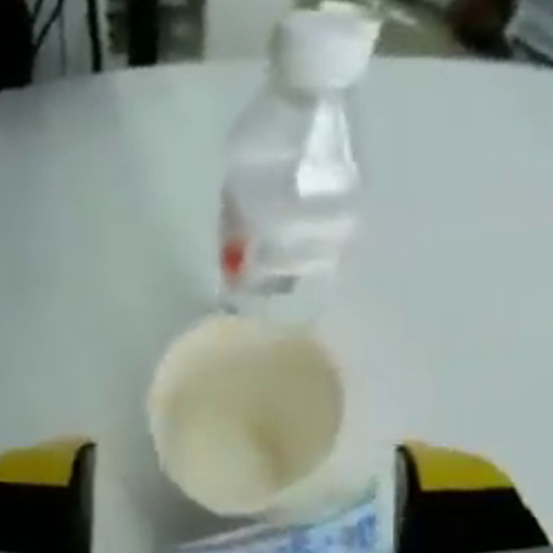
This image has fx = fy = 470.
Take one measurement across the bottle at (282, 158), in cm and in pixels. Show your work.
True size ≈ 5.1 cm
Opposite edges: (226, 152), (359, 167)
Size in the image = √((359 - 226)² + (167 - 152)²) = 134 px
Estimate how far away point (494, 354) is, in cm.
26.1
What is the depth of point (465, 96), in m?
0.52
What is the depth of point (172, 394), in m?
0.17
